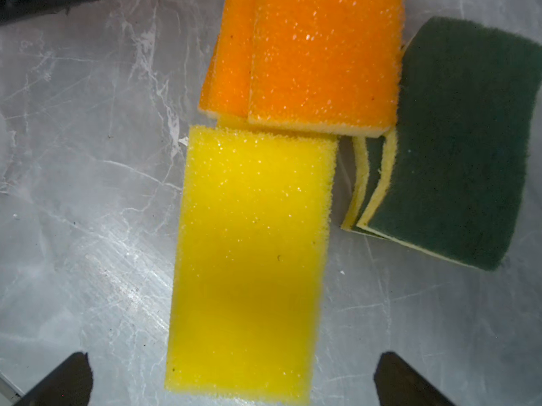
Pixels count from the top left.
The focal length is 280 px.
Would sliding the yellow sponge at (256, 191) leftward in the image start closing the horizontal gap to the green-topped sponge at (442, 203)?

no

If a bug swapped left and right in a detector, which object would it wrongly call the left one, the green-topped sponge at (442, 203) or the yellow sponge at (256, 191)?

the green-topped sponge

